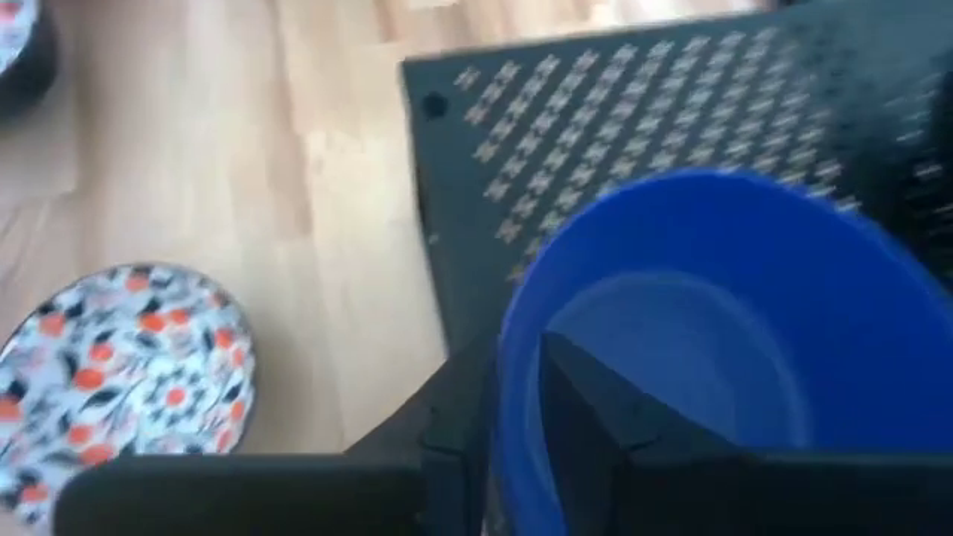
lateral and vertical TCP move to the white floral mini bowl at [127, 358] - 198mm left, 79mm down
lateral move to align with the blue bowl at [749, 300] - 67mm right
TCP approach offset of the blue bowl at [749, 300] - 28mm
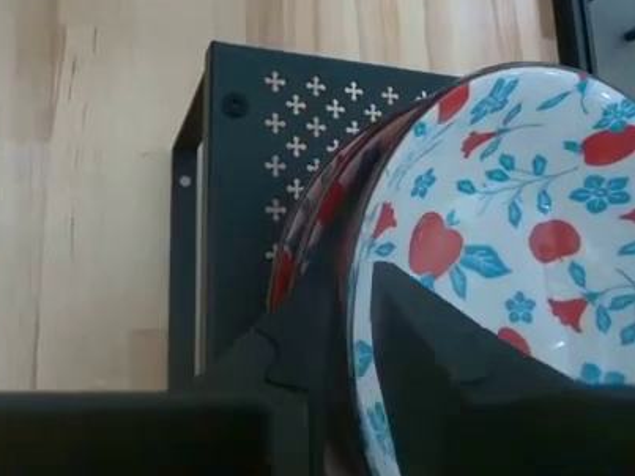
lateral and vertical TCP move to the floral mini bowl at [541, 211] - 58mm right, 0mm up
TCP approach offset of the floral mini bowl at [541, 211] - 41mm
